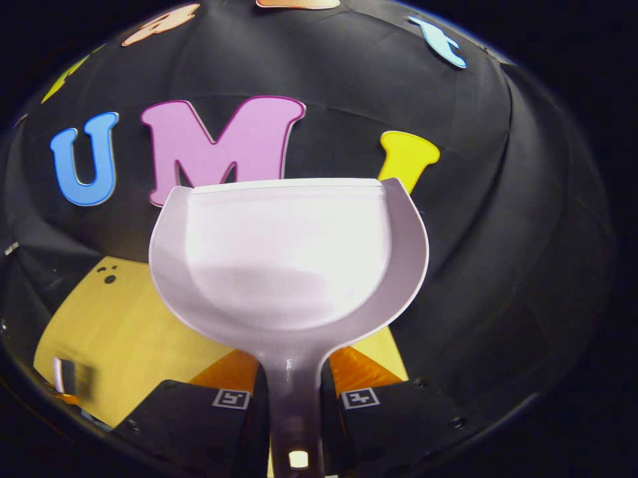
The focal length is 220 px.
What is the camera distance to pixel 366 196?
17.9 centimetres

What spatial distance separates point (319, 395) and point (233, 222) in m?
0.15

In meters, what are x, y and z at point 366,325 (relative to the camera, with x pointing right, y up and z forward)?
(0.031, -0.060, 0.119)

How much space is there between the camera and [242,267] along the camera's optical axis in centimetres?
15.6

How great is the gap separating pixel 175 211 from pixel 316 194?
12.3 centimetres

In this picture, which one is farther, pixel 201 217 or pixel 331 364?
pixel 201 217

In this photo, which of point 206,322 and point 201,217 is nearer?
point 206,322

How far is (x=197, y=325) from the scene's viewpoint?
0.332 feet

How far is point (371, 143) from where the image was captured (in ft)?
1.37

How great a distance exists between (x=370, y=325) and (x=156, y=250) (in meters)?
0.16

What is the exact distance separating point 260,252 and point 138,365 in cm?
49.2

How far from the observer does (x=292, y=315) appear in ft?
0.47

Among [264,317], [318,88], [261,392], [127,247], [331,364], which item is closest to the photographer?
[261,392]

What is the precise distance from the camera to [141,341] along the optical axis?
1.072ft

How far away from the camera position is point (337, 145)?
1.370 ft

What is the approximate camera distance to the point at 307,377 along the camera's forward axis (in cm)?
8.9

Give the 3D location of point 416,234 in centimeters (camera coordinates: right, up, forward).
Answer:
(7.2, 0.4, 14.4)

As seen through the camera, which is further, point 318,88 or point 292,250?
point 318,88

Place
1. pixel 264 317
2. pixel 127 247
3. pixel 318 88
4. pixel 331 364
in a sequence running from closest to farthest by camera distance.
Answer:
pixel 331 364, pixel 264 317, pixel 318 88, pixel 127 247

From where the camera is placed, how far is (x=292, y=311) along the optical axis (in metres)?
0.14

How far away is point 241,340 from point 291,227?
0.339ft

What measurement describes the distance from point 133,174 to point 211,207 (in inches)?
17.86

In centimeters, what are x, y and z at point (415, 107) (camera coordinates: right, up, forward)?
(23.1, 33.8, 35.6)
